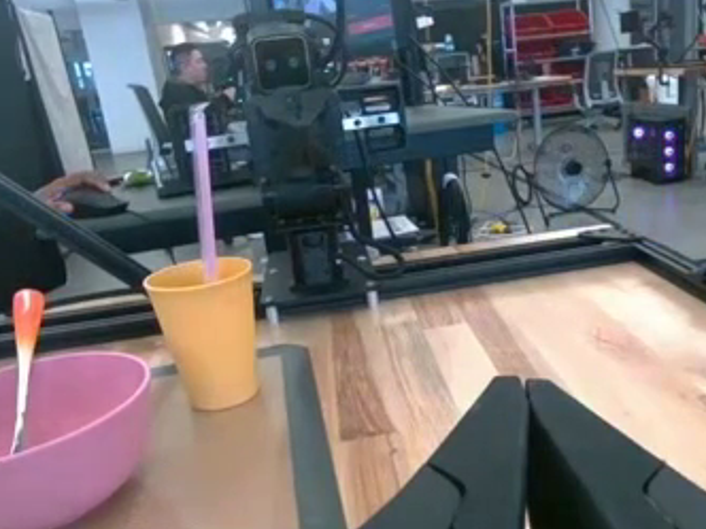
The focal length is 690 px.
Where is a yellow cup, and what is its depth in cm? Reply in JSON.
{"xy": [205, 309], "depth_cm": 49.9}
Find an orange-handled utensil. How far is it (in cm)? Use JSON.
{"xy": [28, 302], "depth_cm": 48.6}
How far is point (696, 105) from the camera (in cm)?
497.6
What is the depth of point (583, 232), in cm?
85.0
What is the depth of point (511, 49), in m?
5.01
